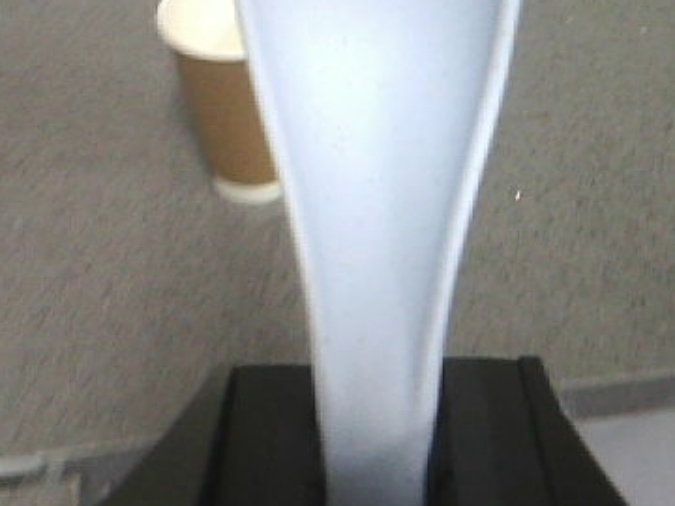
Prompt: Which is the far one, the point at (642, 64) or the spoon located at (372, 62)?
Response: point at (642, 64)

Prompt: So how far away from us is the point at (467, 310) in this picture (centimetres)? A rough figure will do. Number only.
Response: 54

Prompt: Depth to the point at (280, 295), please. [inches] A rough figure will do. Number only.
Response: 22

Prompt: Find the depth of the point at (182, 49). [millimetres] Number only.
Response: 504

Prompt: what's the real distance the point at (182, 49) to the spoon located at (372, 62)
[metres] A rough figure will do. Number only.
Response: 0.41

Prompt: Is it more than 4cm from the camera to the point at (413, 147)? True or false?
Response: true

